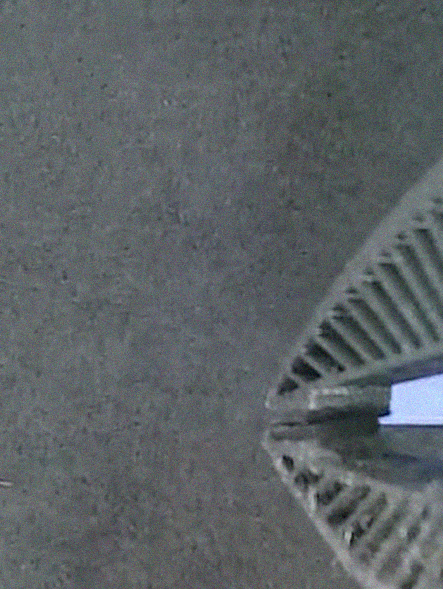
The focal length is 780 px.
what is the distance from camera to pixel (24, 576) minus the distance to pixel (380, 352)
7.1 cm

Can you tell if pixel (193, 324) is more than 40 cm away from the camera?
No

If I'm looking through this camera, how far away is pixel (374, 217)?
17.5 cm

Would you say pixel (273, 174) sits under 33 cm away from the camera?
Yes

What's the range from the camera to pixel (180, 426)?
17.9 cm

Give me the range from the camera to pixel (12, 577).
18.3 cm

